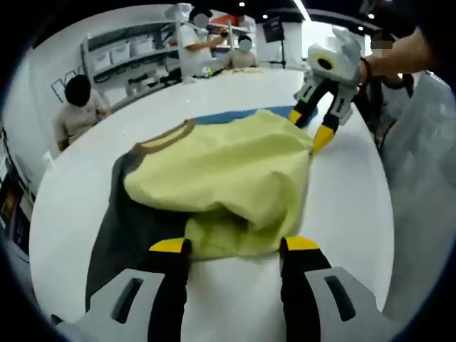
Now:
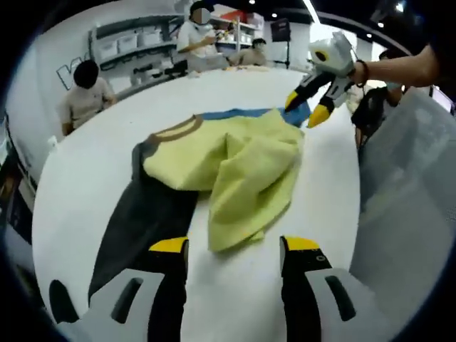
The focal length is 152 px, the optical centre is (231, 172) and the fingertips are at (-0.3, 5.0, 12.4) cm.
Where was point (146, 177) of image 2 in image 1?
[126, 198]
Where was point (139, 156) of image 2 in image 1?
[119, 172]
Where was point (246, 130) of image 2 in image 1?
[242, 132]
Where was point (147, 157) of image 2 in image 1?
[129, 172]
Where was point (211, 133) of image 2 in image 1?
[204, 138]
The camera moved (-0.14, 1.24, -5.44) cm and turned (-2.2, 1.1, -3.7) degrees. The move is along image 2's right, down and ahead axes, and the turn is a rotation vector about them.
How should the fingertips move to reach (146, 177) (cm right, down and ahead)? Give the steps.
Same point in image 1: (126, 198)
Lens distortion: too large to triangulate
Depth by eye ≈ 21.1 cm
Right of the camera ≈ -13.3 cm
Down from the camera ≈ 0.9 cm
From the fingertips = (right, down, depth) − fingertips = (-13.3, 0.9, 21.1) − (-0.3, 5.0, 12.4) = (-13.0, -4.1, 8.7) cm
Would closing now pinch that exact spot? no
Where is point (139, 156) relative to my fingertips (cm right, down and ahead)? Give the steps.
Same point in image 1: (119, 172)
Lens distortion: too large to triangulate
Depth by eye ≈ 25.1 cm
Right of the camera ≈ -17.6 cm
Down from the camera ≈ -3.0 cm
From the fingertips = (right, down, depth) − fingertips = (-17.6, -3.0, 25.1) − (-0.3, 5.0, 12.4) = (-17.3, -8.0, 12.7) cm
Would closing now pinch that exact spot? no
